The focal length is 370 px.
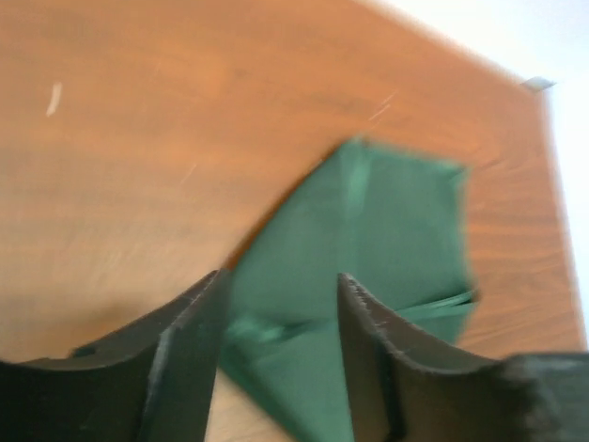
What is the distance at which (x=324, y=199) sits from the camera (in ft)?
1.03

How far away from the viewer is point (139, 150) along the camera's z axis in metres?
0.24

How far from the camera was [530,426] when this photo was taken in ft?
0.11

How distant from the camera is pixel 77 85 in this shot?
0.741 feet

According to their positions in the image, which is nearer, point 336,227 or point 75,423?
point 75,423

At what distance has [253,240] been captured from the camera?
0.896ft

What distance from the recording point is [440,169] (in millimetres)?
419

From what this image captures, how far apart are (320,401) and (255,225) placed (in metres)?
0.14

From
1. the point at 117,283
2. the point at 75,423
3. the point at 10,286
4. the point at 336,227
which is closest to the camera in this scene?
the point at 75,423

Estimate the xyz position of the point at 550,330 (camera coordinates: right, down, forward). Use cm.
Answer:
(36.0, 15.4, 50.1)

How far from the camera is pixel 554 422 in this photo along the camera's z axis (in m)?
0.03

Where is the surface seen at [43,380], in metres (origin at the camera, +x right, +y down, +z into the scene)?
(-0.029, 0.018, 0.042)

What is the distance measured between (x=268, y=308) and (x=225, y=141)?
128mm

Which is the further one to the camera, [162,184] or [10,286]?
[162,184]

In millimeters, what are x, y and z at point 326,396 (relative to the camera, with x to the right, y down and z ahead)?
(25, 136, 283)

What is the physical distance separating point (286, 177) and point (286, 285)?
0.285 ft

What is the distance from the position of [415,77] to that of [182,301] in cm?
41.0

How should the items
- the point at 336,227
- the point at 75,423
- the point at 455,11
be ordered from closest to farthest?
the point at 75,423
the point at 336,227
the point at 455,11

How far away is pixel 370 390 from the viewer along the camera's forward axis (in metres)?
0.08

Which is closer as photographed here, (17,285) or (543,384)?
(543,384)

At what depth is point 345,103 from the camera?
0.35m

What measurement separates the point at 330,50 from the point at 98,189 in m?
0.25

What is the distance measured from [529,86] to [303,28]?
1.566 feet
